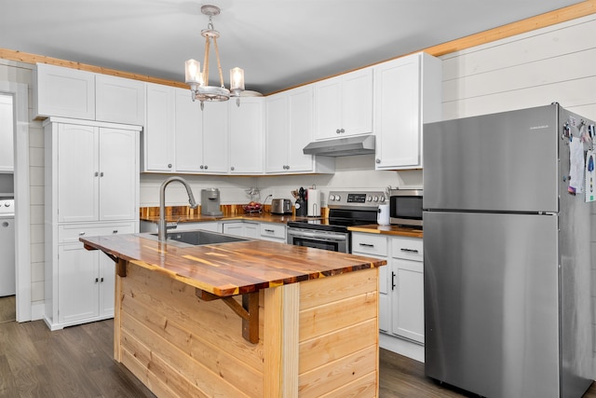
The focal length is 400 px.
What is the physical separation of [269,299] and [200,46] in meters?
2.66

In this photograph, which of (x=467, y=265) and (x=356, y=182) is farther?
(x=356, y=182)

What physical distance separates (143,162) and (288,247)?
2456 mm

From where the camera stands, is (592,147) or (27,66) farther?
(27,66)

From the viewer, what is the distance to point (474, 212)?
2.40 metres

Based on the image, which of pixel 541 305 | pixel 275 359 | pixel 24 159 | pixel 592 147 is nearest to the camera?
pixel 275 359

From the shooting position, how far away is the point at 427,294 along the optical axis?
262cm

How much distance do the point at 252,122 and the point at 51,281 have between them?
265 cm

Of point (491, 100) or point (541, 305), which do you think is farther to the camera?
point (491, 100)

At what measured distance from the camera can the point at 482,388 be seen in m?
2.37

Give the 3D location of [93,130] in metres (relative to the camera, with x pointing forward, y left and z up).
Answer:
(3.77, 1.91, 0.63)

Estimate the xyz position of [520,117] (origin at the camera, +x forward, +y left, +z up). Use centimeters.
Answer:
(223, -123, 45)

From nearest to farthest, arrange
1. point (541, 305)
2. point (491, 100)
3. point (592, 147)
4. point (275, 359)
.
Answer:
1. point (275, 359)
2. point (541, 305)
3. point (592, 147)
4. point (491, 100)

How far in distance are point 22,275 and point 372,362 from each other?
3.45 metres

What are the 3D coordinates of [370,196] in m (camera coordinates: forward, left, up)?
(4.03, -0.72, 0.03)

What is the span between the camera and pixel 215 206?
4820 millimetres

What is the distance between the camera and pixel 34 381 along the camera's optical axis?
263 centimetres

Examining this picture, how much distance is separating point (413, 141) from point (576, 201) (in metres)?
1.27

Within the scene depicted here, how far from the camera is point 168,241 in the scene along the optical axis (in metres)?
2.54

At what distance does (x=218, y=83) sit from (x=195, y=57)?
33.6 inches

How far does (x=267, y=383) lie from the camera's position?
5.32 feet

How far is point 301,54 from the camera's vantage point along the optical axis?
3719mm

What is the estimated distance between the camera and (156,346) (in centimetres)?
246
